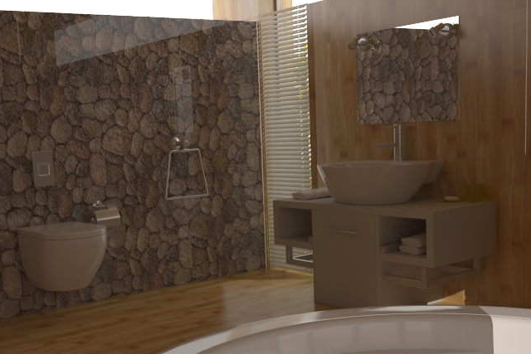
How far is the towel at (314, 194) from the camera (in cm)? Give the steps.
Edge pixels: (292, 196), (329, 191)
Physical span: about 22.3 cm
Span in pixels = sqrt((329 - 292)^2 + (196 - 191)^2) = 37 px
Focal length: about 740 px
Depth = focal length * physical span / span in pixels = 740 * 22.3 / 37 = 446.0 cm
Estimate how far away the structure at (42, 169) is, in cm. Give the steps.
Edge pixels: (41, 151), (44, 186)
Physical span: about 20.5 cm
Span in pixels = sqrt((44 - 41)^2 + (186 - 151)^2) = 35 px
Depth = focal length * physical span / span in pixels = 740 * 20.5 / 35 = 433.4 cm
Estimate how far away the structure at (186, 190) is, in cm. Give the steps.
Edge pixels: (177, 136), (177, 199)
Physical span: about 40.0 cm
Span in pixels = 199 - 136 = 63 px
Depth = focal length * physical span / span in pixels = 740 * 40.0 / 63 = 469.8 cm
